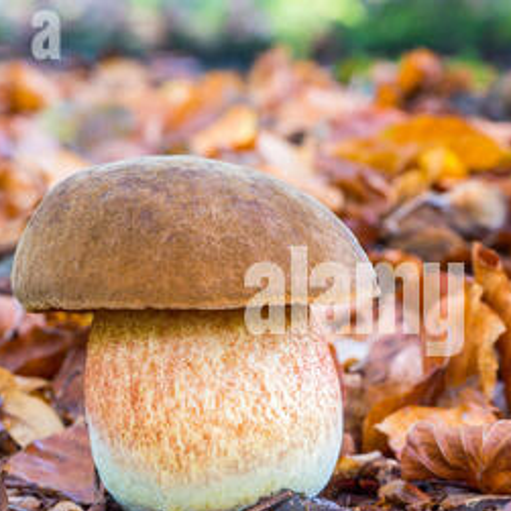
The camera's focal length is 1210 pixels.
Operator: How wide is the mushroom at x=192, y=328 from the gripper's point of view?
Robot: I'd put it at 10.1 cm.
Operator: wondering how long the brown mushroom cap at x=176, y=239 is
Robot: Somewhere around 8.9 cm.
